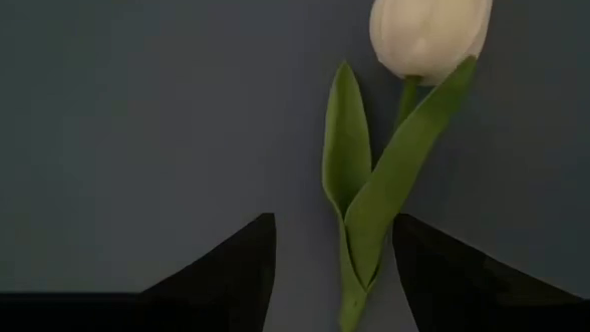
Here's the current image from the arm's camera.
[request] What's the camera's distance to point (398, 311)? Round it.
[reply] 13cm from the camera.
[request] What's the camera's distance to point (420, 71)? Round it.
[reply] 10cm from the camera.
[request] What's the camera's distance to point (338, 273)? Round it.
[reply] 13cm from the camera.
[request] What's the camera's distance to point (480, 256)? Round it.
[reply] 7cm from the camera.
